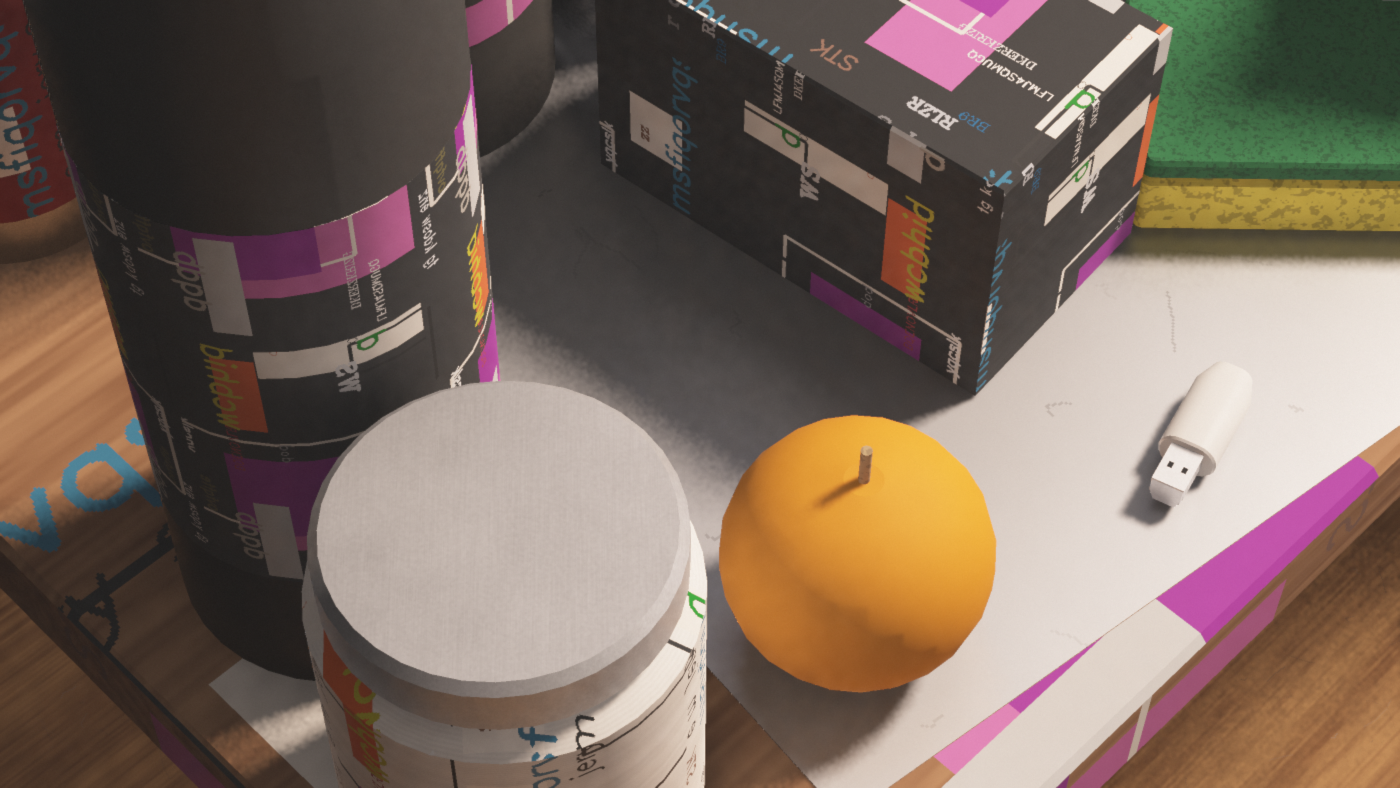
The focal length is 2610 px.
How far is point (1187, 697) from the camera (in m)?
0.601
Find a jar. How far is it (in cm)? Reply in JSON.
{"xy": [507, 599], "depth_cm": 46.6}
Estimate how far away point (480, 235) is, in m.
0.506
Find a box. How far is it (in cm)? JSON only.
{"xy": [894, 149], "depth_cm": 58.0}
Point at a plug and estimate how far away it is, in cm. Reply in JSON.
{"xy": [1201, 430], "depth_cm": 60.3}
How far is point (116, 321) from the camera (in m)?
0.502
